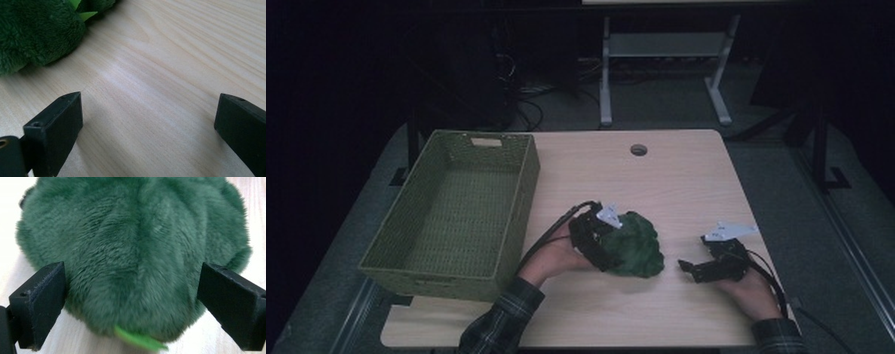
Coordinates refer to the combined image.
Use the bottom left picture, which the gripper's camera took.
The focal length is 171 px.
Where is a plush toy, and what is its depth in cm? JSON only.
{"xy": [135, 245], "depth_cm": 8.6}
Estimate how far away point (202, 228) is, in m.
0.096
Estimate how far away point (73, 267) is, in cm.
9.1
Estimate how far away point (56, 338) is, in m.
0.131
